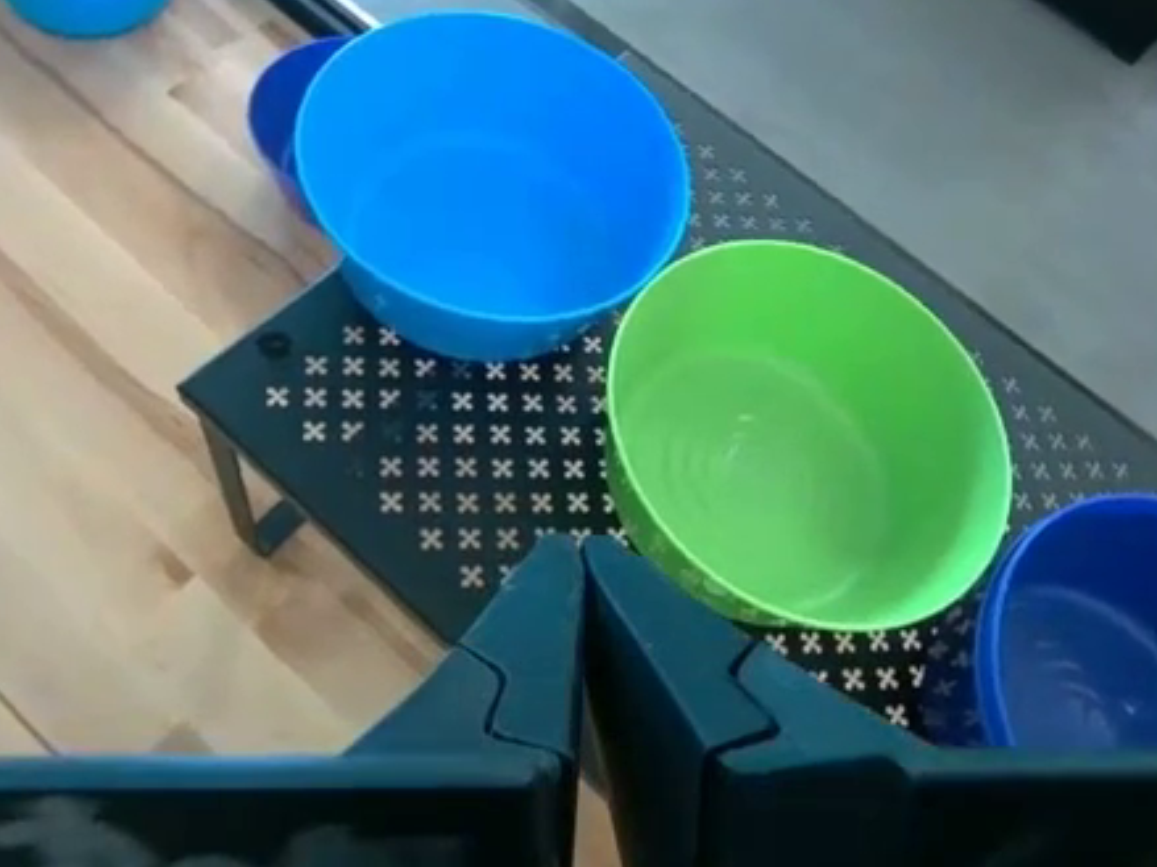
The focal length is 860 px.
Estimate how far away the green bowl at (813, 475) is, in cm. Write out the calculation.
True size: about 11.5 cm
Edge pixels: (809, 246), (809, 625)
Size in pixels = 625 - 246 = 379 px
Distance = focal length * true size / size in pixels = 860 * 11.5 / 379 = 26.1 cm
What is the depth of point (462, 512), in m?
0.256
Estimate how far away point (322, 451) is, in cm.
25.6
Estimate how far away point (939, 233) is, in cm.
177.2
